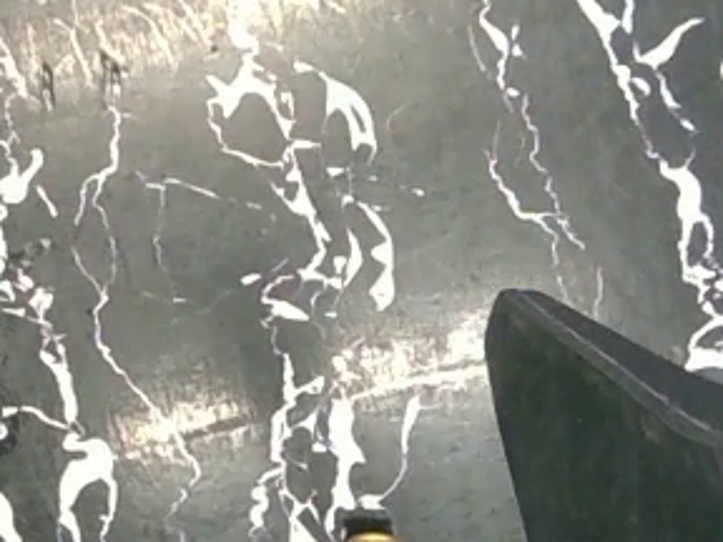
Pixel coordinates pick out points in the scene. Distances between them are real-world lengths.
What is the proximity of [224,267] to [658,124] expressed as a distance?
15.3 centimetres

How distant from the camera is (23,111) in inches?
14.01

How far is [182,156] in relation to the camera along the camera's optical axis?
0.36 m

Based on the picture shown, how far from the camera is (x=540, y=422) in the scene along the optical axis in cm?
13.3

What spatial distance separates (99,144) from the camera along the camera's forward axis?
1.181ft

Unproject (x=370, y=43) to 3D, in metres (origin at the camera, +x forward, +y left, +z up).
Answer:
(0.366, -0.002, 0.077)

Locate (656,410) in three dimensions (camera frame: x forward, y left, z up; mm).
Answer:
(103, -26, -12)

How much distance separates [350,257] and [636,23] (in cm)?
12.3

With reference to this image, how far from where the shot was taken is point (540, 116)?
0.38 meters

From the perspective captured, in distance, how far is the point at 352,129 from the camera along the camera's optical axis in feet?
1.21

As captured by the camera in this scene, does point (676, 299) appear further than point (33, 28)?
Yes

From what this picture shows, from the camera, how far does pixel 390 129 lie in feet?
1.21

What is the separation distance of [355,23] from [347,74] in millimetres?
17

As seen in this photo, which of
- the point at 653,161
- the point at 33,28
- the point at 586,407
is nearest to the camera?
the point at 586,407

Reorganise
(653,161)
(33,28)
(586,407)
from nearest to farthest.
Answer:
(586,407), (33,28), (653,161)

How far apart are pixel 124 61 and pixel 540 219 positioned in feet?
0.49

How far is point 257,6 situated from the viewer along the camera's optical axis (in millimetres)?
360

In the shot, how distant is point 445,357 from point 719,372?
0.09 meters

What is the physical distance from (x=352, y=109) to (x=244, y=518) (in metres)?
0.14

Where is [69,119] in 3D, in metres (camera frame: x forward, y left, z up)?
(0.358, 0.099, 0.051)

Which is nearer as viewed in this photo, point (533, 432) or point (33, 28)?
point (533, 432)

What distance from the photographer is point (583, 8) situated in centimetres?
37.2
